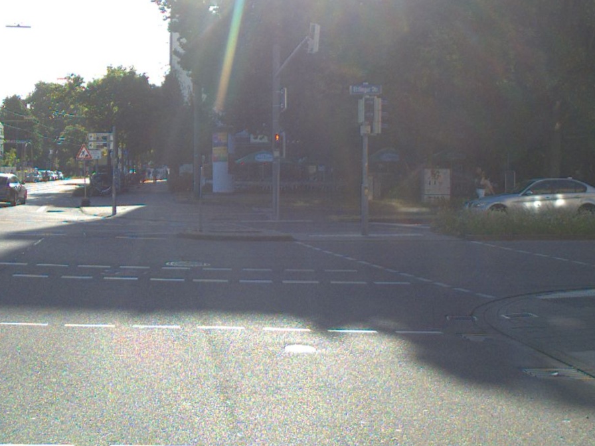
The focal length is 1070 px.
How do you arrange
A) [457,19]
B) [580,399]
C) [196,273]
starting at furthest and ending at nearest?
[457,19] > [196,273] > [580,399]

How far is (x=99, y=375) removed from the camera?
8483mm

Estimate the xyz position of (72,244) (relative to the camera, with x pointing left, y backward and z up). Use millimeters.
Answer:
(4758, -22421, -446)

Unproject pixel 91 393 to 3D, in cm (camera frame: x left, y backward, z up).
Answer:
(149, -771, -118)

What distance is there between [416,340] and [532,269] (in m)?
8.34

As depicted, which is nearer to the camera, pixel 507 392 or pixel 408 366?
pixel 507 392

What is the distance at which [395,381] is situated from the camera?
8.69 metres

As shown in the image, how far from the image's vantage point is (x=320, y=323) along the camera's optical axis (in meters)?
11.9

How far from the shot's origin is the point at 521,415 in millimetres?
7684

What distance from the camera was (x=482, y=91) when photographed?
43991 mm

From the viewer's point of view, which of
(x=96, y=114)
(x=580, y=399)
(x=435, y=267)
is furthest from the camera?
(x=96, y=114)

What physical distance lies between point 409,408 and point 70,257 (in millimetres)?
12661

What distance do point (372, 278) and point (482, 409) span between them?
9.21 m

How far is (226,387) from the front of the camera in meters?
8.23

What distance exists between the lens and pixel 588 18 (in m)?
43.8

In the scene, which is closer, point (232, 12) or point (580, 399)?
point (580, 399)

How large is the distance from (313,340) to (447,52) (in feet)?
108

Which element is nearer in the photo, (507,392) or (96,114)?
(507,392)

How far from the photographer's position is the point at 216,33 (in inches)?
1898

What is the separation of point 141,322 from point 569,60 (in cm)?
3664

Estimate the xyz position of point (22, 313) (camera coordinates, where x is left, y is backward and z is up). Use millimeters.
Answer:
(3072, -11827, -972)

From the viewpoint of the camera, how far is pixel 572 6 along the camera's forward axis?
165ft

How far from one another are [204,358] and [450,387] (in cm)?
216
